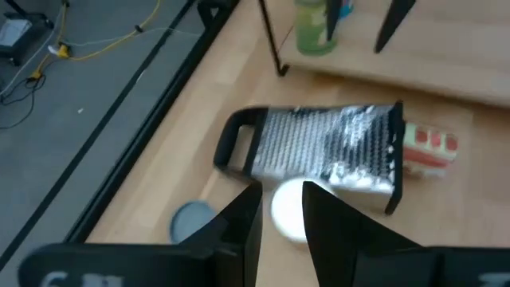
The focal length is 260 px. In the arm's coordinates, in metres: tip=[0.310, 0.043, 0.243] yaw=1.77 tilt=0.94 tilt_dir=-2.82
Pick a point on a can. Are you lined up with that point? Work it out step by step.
Can: pixel (288, 209)
Going straight down, the gripper lands at: (302, 272)
Gap right in the picture: about -0.006 m
Gap up in the picture: about 0.047 m
Picture right, in the arm's axes = (cos(yaw), sin(yaw)) = (cos(1.77), sin(1.77)) = (-0.198, 0.980)
Picture up, in the arm's axes = (-sin(yaw), cos(yaw)) = (-0.980, -0.198)
Move = gap right * picture right + gap up * picture up = -0.006 * (-0.198, 0.980) + 0.047 * (-0.980, -0.198) = (-0.045, -0.015) m
New position = tip + move = (0.310, 0.043) + (-0.045, -0.015) = (0.265, 0.028) m
Length of the move = sqrt((-0.045)^2 + (-0.015)^2) = 0.047 m
Lined up (within 0.02 m)? 0.047 >= 0.02, so no
